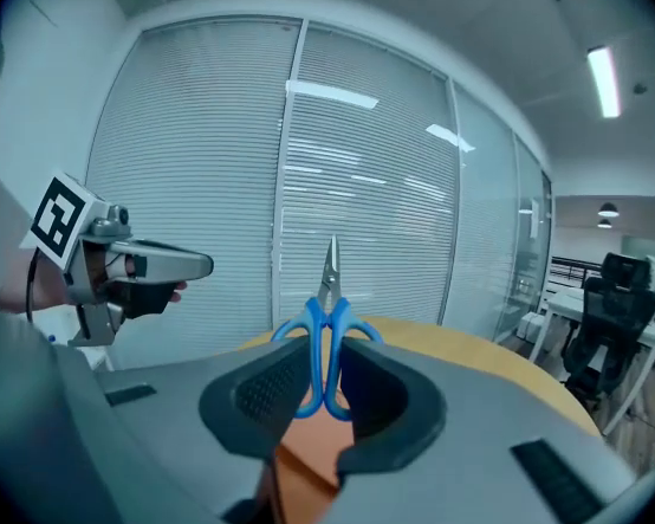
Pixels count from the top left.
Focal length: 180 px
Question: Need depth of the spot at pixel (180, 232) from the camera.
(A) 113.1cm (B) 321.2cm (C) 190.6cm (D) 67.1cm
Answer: D

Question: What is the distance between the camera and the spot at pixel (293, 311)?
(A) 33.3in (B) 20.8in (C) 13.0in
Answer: A

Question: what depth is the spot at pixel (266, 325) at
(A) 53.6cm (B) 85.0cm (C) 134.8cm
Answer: B

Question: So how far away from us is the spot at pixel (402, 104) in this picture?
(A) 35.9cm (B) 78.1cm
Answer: B

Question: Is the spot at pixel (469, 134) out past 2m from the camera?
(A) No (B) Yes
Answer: A

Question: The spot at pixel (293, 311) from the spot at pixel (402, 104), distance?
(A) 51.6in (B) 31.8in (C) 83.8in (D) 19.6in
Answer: A

